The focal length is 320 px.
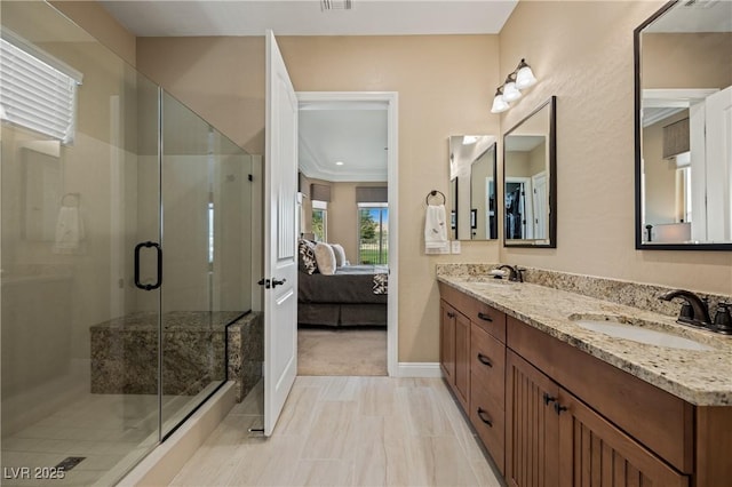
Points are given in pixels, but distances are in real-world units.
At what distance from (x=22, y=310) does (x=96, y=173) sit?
0.94m

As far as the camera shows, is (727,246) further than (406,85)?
No

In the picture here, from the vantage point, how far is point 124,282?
92.1 inches

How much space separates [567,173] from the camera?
181cm

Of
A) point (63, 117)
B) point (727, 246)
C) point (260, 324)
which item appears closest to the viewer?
point (727, 246)

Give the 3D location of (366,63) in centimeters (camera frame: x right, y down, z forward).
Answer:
(0, -150, 268)

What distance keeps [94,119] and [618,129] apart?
3.04 metres

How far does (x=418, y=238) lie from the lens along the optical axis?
268 centimetres

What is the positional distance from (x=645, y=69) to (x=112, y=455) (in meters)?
2.86

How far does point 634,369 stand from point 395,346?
2087 mm

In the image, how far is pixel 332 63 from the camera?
2.69 m

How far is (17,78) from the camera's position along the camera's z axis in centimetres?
160

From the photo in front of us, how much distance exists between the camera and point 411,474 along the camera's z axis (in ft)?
5.08

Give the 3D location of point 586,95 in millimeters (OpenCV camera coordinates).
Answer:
(1124, -756, 1641)

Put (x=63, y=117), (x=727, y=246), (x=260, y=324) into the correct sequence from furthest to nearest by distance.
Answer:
1. (x=260, y=324)
2. (x=63, y=117)
3. (x=727, y=246)

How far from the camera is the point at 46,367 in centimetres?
186

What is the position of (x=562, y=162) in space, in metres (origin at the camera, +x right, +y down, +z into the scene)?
(1.14, -0.47, 1.87)

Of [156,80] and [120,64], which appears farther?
[156,80]

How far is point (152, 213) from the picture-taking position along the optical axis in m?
2.18

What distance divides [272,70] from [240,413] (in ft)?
7.09

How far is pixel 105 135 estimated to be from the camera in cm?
225

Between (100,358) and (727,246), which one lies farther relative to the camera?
(100,358)

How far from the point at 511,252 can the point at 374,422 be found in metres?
1.56
